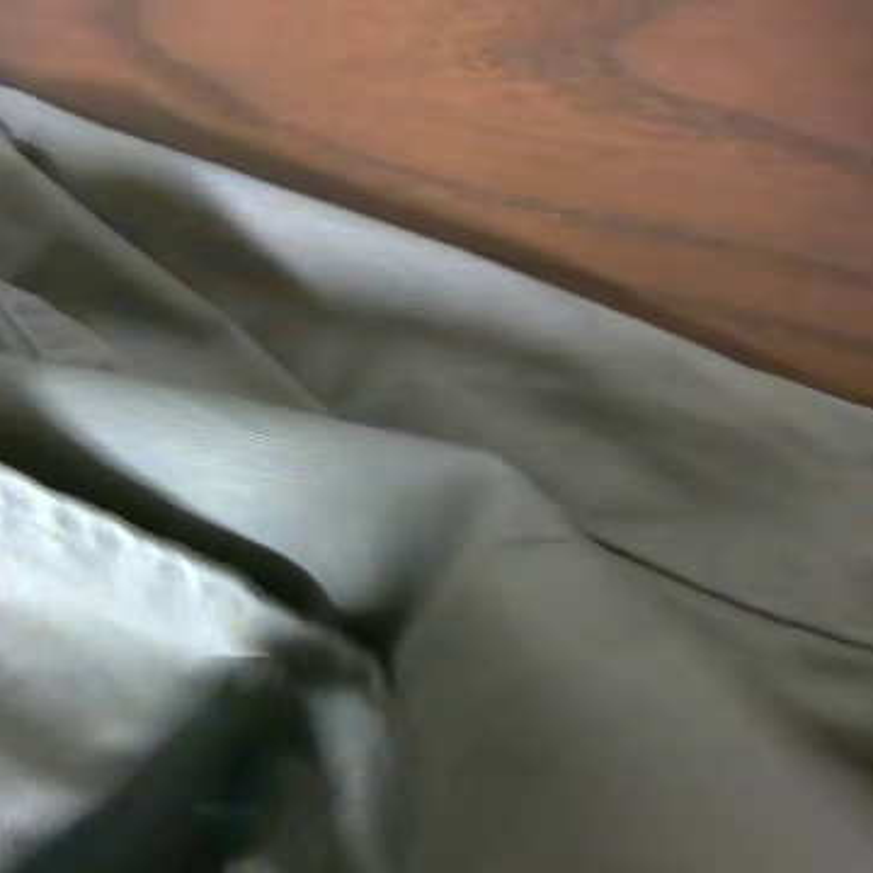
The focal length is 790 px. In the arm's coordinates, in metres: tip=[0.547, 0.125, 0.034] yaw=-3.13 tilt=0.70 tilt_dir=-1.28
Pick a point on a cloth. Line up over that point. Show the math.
Cloth: at (115, 425)
Where the gripper would land: (450, 704)
Gap right in the picture ~ -0.050 m
Gap up in the picture ~ 0.041 m
Picture right, in the arm's axes = (cos(yaw), sin(yaw)) = (cos(-3.13), sin(-3.13)) = (-1.000, -0.012)
Picture up, in the arm's axes = (-sin(yaw), cos(yaw)) = (0.012, -1.000)
Move = gap right * picture right + gap up * picture up = -0.050 * (-1.000, -0.012) + 0.041 * (0.012, -1.000) = (0.050, -0.040) m
Goal = tip + move = (0.547, 0.125) + (0.050, -0.040) = (0.597, 0.085) m
Length of the move = sqrt(0.050**2 + (-0.040)**2) = 0.064 m
Lined up already (within 0.02 m)? 0.064 >= 0.02, so no
